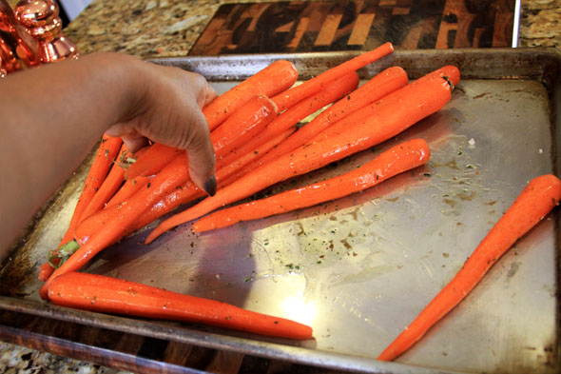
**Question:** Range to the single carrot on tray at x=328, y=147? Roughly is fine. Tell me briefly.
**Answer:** The single carrot on tray at x=328, y=147 appears at a camera distance of 46 cm.

